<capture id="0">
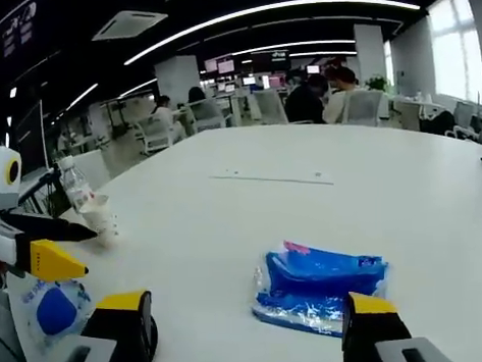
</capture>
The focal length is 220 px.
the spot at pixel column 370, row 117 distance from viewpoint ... 6 feet
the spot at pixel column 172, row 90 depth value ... 18 feet
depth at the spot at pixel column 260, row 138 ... 3 feet
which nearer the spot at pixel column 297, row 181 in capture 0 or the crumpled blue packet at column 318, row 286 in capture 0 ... the crumpled blue packet at column 318, row 286 in capture 0
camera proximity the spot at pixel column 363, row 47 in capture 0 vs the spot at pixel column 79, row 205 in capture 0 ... the spot at pixel column 79, row 205 in capture 0
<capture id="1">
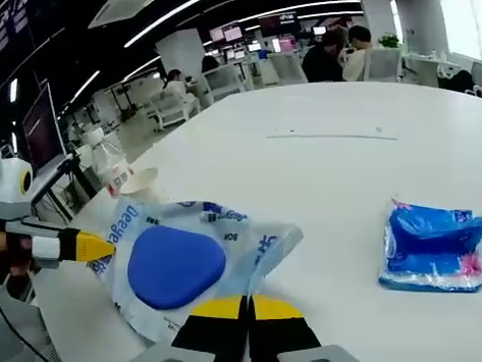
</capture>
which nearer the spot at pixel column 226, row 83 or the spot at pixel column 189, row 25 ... the spot at pixel column 226, row 83
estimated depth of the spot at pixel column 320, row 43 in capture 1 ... 5 feet
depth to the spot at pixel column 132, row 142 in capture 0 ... 16 feet
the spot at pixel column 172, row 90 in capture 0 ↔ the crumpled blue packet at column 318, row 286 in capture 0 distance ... 21 feet
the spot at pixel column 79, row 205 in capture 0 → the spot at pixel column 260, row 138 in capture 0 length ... 2 feet
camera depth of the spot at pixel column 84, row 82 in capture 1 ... 14 feet
